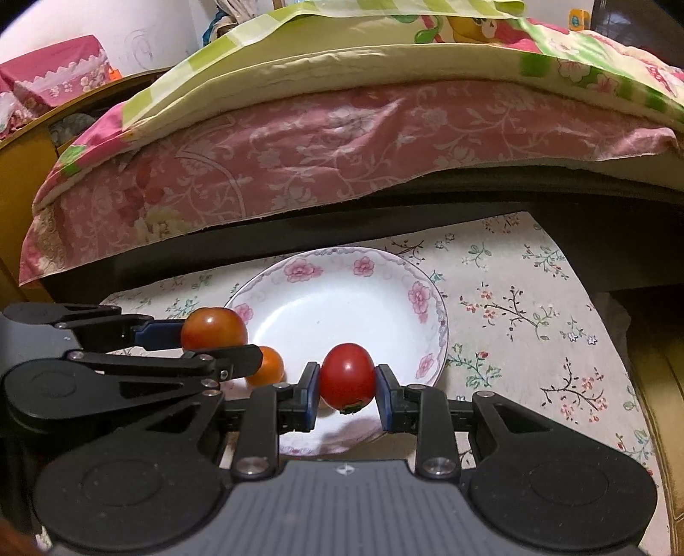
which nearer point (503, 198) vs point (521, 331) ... Point (521, 331).
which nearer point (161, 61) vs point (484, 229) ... Point (484, 229).
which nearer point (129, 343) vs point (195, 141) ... Point (129, 343).
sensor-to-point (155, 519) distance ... 0.04 meters.
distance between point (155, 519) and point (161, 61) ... 2.60 meters.
